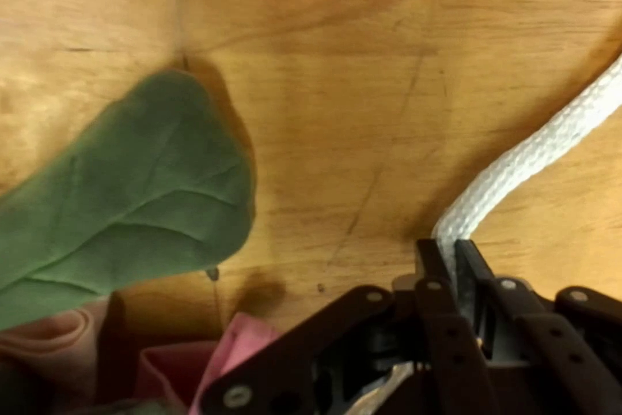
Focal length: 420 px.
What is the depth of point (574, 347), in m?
0.092
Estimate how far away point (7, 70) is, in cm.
12.0
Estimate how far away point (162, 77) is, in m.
0.127
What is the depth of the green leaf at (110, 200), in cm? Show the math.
Physical span ≈ 5.1 cm
Edges: (88, 125), (134, 281)
Apparent span = sqrt((134 - 88)^2 + (281 - 125)^2) = 163 px
Depth = focal length * physical span / apparent span = 420 * 5.1 / 163 = 13.1 cm
